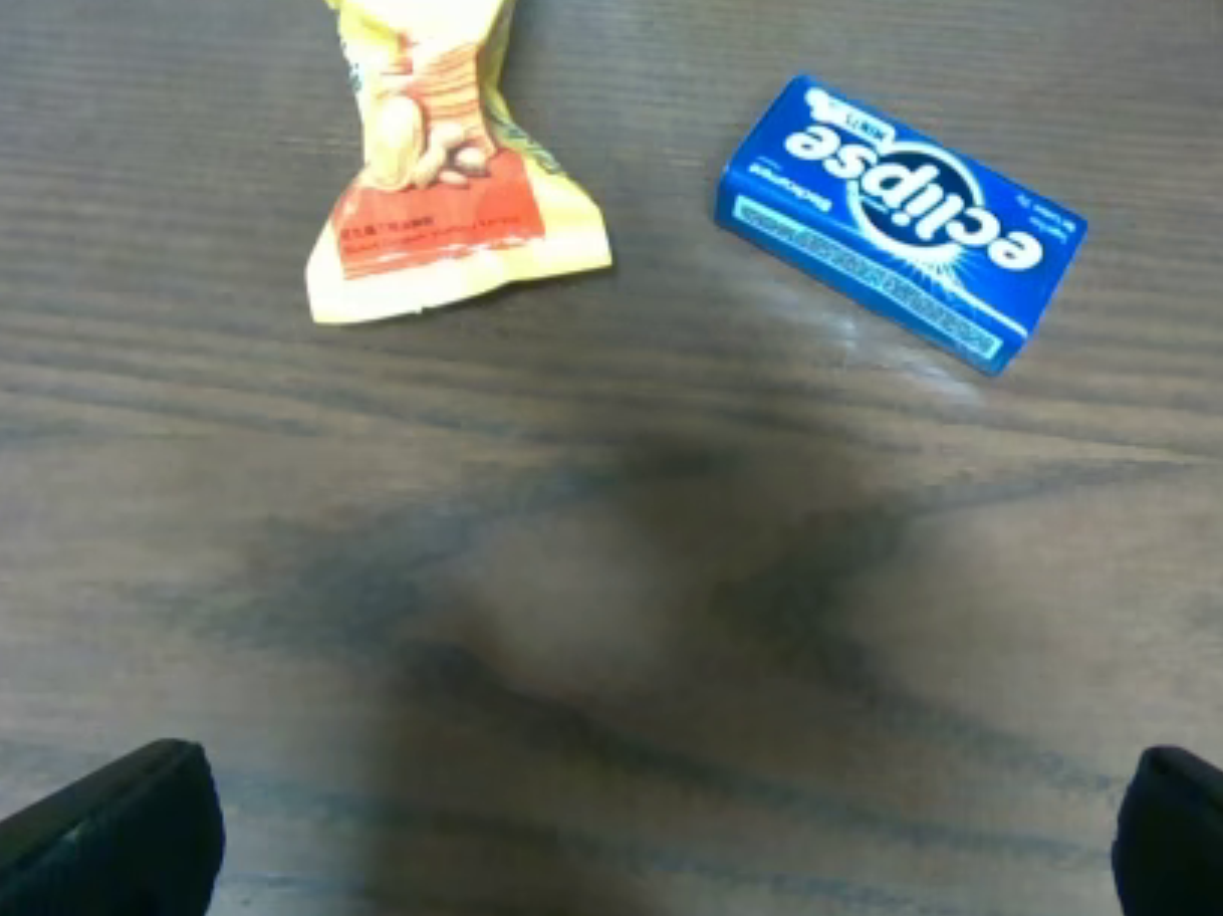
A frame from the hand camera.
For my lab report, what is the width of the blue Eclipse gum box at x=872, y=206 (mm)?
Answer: I'd put it at 39mm.
